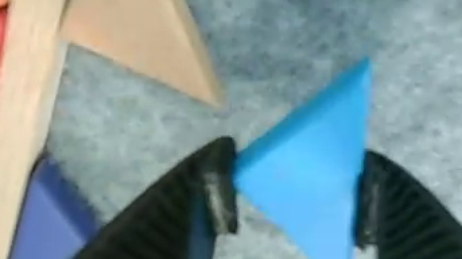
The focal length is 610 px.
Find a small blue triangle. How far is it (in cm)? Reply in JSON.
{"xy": [298, 173], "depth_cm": 11.2}
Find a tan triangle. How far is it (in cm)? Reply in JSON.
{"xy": [127, 14], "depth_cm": 11.5}
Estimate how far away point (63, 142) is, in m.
0.14
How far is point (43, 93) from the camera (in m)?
0.13
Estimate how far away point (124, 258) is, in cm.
9.0
